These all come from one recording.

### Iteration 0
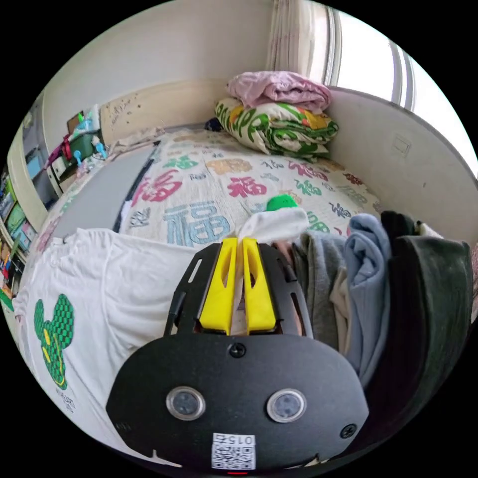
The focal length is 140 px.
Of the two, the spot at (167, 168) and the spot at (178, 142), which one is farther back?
the spot at (178, 142)
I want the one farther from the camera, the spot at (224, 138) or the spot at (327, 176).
the spot at (224, 138)
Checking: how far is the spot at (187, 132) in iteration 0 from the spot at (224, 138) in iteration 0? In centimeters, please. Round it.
about 77 centimetres

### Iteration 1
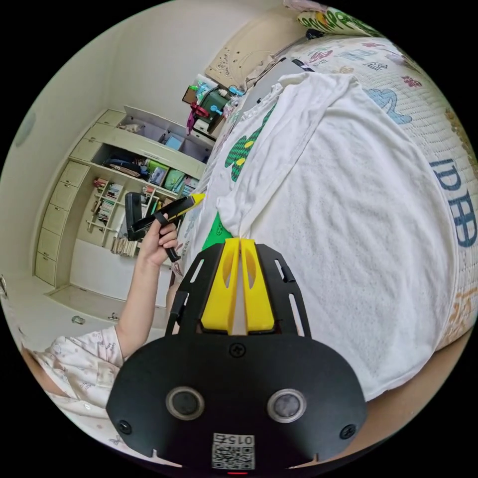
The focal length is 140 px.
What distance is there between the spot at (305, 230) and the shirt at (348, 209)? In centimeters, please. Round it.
about 6 centimetres
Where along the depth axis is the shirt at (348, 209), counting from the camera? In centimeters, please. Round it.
about 13 centimetres
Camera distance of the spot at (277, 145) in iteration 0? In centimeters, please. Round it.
about 82 centimetres
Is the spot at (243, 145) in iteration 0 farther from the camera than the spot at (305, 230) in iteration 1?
yes
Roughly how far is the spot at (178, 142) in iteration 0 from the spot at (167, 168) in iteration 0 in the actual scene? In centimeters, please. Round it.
about 76 centimetres
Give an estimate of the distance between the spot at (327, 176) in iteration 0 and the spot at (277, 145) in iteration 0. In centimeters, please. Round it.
about 41 centimetres
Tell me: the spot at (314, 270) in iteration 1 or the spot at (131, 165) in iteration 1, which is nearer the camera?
the spot at (314, 270) in iteration 1
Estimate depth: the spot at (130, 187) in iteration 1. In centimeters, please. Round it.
about 258 centimetres
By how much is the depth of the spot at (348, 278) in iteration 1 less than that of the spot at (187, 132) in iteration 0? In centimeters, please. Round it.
133 centimetres
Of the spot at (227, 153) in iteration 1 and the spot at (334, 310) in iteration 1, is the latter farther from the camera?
no
